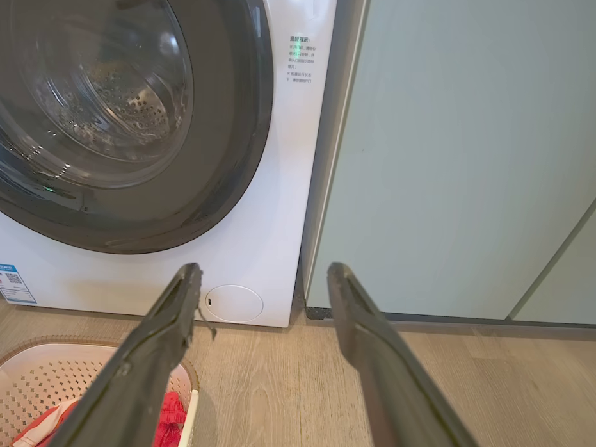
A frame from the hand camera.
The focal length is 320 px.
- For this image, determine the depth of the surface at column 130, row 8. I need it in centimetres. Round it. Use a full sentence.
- Relative to the camera, the surface at column 130, row 8 sits at a depth of 33 cm.
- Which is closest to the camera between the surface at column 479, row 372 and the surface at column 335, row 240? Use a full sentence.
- Of the surface at column 479, row 372 and the surface at column 335, row 240, the shallower in depth is the surface at column 335, row 240.
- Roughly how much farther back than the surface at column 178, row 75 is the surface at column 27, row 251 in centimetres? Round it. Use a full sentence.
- Along the optical axis, the surface at column 27, row 251 is offset behind the surface at column 178, row 75 by 13 cm.
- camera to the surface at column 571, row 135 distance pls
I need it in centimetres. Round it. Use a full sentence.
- From the lens, the surface at column 571, row 135 is about 47 cm away.
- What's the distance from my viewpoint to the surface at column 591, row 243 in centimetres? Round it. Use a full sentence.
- Seen from the camera, the surface at column 591, row 243 lies at a depth of 59 cm.
